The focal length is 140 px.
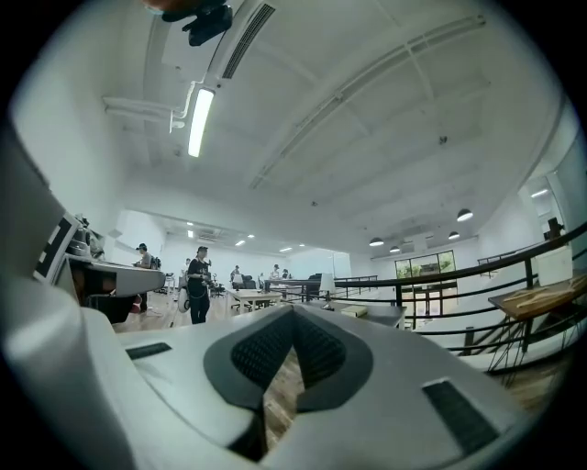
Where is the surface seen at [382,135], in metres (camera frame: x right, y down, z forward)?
(1.779, -1.974, 2.127)

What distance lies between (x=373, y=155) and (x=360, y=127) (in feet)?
2.90

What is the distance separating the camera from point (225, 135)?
6.818 ft

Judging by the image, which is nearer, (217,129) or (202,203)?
(217,129)

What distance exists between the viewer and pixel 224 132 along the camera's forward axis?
6.631 ft

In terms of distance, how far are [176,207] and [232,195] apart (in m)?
1.35

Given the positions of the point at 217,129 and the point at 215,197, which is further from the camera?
the point at 215,197

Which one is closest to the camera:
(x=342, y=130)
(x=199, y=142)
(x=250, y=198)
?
(x=199, y=142)

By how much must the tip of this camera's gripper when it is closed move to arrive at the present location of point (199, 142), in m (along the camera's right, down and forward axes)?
(-1.357, -1.376, 1.446)

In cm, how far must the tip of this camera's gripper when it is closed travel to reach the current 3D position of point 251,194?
385.1

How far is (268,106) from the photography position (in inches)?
65.23

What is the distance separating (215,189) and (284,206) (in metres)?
2.01

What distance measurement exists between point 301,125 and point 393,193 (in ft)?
12.38

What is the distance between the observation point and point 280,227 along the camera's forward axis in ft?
13.18

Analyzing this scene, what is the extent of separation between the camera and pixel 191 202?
261.1 centimetres

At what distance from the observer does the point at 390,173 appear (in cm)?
313.2

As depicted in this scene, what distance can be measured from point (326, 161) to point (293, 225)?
211.5cm

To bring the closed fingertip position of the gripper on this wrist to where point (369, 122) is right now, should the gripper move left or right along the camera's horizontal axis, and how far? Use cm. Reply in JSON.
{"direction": "right", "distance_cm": 138.3}

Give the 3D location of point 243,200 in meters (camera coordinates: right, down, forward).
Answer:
(-1.314, -0.878, 3.440)

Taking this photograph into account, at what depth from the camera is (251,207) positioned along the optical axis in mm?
3559

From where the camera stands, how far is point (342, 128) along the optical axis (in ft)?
7.01

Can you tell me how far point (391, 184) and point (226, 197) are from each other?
4658mm

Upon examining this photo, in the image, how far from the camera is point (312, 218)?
4810 mm

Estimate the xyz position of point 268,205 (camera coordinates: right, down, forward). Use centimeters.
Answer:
(-73.1, -83.0, 386.7)

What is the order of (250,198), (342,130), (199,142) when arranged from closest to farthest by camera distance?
(199,142), (342,130), (250,198)

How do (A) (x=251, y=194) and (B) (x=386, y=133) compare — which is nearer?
(B) (x=386, y=133)
